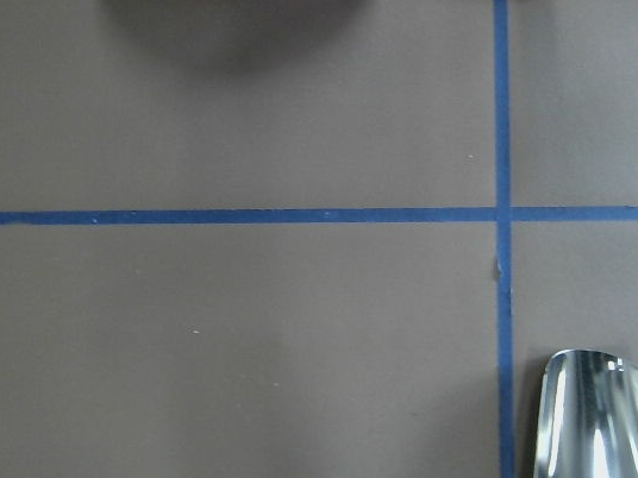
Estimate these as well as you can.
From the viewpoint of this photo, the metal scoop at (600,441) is 37.2 centimetres away.
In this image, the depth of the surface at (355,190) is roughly 39.8 centimetres.
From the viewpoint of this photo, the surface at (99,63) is 40.9 centimetres away.
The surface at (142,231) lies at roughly 40.0 centimetres from the camera.
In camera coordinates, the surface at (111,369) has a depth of 39.4 centimetres.
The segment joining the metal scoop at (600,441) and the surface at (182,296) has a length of 30.4 centimetres.
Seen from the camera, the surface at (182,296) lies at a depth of 39.7 centimetres.
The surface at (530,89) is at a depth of 39.9 centimetres.
